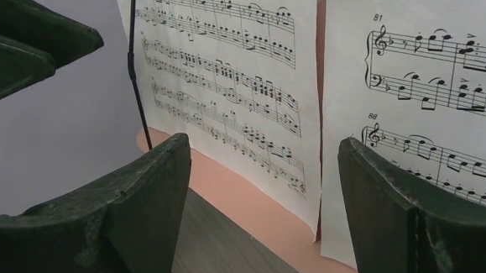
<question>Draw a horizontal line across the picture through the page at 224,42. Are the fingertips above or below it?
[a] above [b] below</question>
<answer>[b] below</answer>
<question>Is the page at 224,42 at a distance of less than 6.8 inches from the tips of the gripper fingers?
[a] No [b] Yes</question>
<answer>[b] Yes</answer>
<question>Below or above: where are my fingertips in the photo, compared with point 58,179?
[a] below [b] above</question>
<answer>[b] above</answer>
